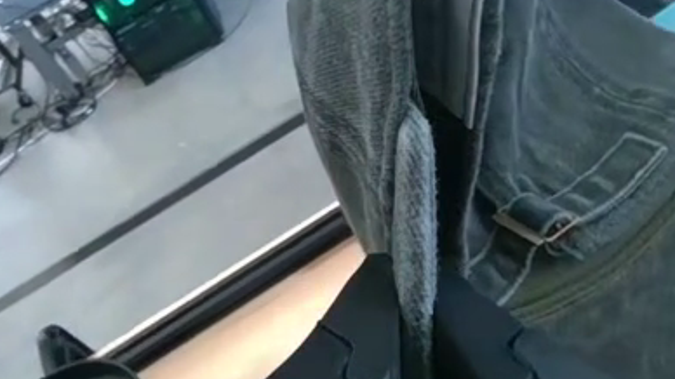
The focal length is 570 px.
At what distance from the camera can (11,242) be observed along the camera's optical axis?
2.352 m

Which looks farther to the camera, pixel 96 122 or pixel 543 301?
pixel 96 122

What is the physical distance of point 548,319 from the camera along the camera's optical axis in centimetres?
15.4

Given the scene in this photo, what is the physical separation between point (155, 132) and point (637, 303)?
99.23 inches

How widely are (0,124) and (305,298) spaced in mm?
3214

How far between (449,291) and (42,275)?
7.650 ft

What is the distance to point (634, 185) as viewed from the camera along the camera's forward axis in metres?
0.171

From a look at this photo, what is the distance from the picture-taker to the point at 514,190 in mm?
161

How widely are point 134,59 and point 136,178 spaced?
750 millimetres

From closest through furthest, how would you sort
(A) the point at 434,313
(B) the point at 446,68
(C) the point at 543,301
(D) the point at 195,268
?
(A) the point at 434,313 → (B) the point at 446,68 → (C) the point at 543,301 → (D) the point at 195,268

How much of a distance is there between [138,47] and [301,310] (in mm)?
2615

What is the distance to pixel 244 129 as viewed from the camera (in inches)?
89.83

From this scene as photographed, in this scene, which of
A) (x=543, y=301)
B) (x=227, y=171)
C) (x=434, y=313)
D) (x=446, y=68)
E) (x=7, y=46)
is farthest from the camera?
(x=7, y=46)

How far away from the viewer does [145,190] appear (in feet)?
7.381

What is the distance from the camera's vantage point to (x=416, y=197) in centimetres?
9.0

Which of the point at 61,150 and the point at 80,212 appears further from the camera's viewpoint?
the point at 61,150

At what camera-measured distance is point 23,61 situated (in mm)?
3200

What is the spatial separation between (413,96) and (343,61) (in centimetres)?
1.9

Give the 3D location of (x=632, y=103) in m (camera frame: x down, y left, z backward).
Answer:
(-0.028, -0.097, -0.181)

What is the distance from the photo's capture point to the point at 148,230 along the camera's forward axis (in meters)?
2.072

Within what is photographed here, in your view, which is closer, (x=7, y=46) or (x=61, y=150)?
(x=61, y=150)

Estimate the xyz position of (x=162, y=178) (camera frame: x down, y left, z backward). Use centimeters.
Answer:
(-4.6, 69.1, -226.0)

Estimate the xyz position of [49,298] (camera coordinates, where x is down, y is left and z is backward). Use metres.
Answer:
(0.382, 1.012, -2.021)
